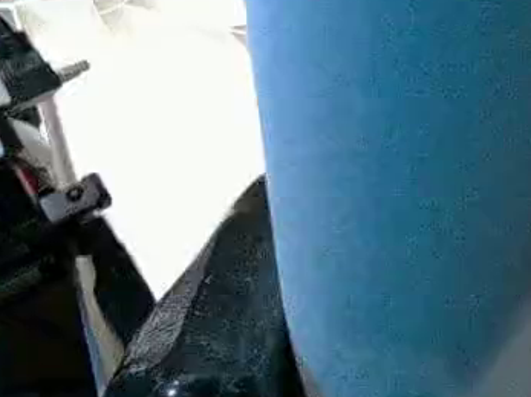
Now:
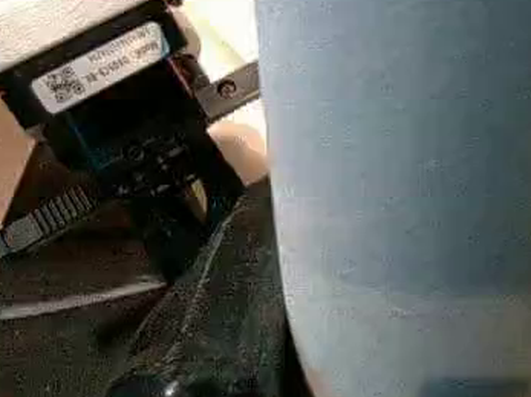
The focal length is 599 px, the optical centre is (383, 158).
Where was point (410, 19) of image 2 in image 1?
out of view
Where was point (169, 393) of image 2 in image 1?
on the gripper
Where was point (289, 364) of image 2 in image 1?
on the gripper
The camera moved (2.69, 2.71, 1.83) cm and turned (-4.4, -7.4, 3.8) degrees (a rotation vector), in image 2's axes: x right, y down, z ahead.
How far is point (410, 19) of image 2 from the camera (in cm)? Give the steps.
In image 1: out of view, so can't triangulate
Depth ≈ 4.5 cm
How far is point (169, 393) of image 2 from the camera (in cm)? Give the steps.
In image 1: it moves with the camera, so can't triangulate
Depth ≈ 5.9 cm
